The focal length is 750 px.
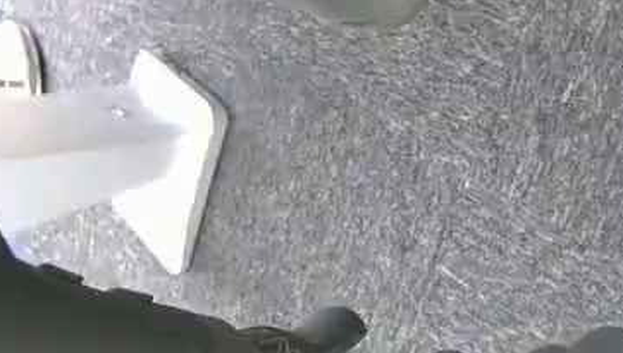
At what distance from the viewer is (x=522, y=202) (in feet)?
2.792

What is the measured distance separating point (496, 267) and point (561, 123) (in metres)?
0.196

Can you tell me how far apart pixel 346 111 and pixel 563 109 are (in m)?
0.343

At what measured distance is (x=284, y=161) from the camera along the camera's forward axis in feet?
3.812

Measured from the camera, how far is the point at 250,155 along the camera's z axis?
122.2 centimetres

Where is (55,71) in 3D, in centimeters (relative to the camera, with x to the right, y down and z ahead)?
(-53.3, -22.6, 170.5)

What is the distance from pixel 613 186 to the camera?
76.2cm

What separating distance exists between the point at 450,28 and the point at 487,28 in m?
0.057

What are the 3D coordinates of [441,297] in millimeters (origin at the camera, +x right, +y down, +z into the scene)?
(169, 155, 949)

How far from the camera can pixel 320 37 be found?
1.086 metres

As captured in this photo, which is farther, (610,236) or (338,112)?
(338,112)

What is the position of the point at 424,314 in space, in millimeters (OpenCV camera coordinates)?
(150, 181, 973)

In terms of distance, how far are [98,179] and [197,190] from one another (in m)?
0.152

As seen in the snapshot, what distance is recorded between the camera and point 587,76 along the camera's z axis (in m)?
0.777

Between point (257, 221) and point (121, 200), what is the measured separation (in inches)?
14.33

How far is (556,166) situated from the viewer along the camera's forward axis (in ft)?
2.669

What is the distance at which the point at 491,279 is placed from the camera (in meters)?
0.889

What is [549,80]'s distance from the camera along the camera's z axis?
0.812 m

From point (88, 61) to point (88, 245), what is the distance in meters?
0.373
